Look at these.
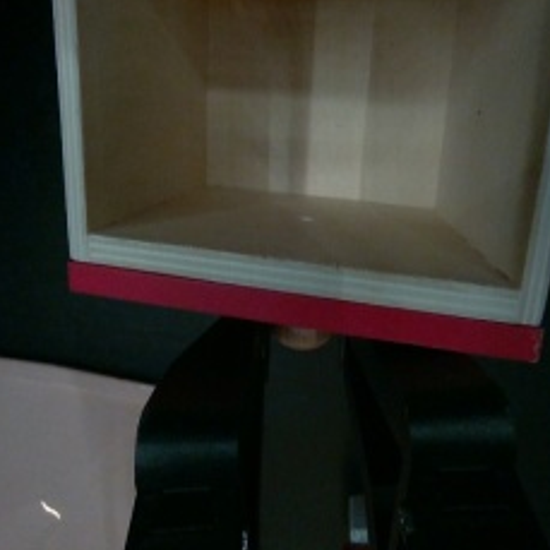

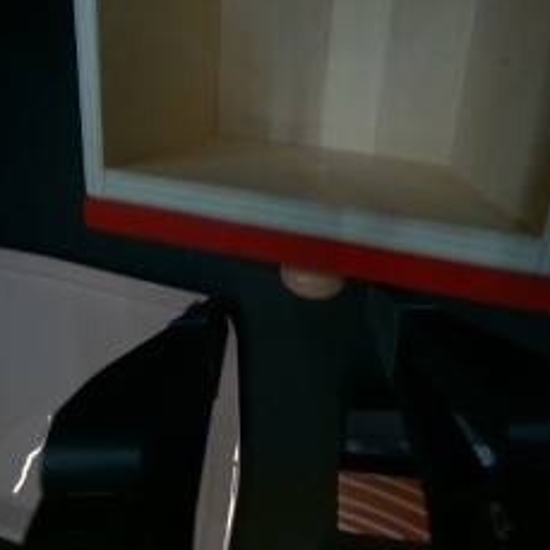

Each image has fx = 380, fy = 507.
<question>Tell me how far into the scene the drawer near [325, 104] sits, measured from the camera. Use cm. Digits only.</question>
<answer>15.4</answer>
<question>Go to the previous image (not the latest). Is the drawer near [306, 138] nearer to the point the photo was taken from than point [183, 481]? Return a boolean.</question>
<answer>false</answer>
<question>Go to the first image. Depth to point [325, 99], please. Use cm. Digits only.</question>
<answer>14.2</answer>
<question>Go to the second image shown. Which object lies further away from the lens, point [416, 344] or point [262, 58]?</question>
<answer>point [262, 58]</answer>
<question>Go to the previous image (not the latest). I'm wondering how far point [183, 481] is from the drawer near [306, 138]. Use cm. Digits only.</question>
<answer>10.6</answer>
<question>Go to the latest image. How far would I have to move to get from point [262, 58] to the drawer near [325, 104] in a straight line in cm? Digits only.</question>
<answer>3.0</answer>
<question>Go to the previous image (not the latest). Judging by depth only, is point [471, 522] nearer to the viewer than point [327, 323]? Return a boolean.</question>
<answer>true</answer>
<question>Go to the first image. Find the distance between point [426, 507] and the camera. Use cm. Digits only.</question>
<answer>7.0</answer>
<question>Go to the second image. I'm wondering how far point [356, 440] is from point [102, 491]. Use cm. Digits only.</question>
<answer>13.2</answer>
